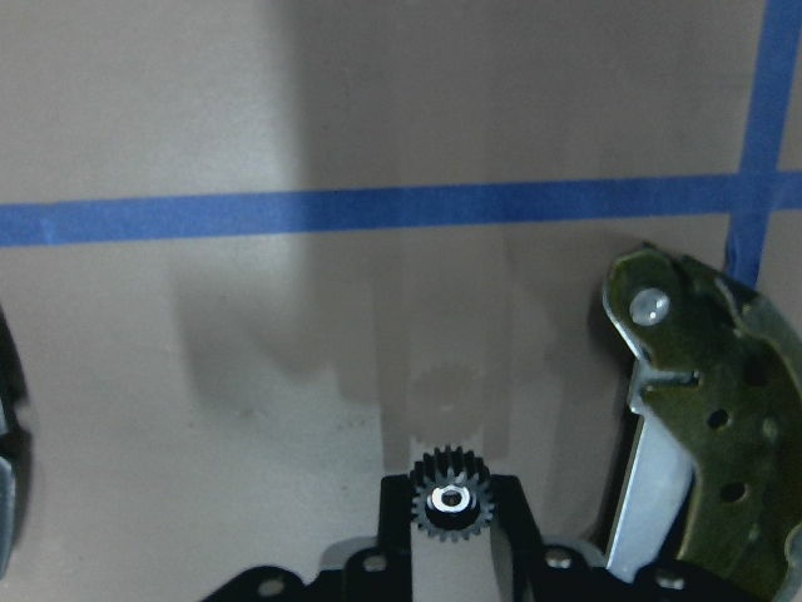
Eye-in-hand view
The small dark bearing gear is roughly 0.02 m across.
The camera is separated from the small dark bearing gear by 0.15 m.
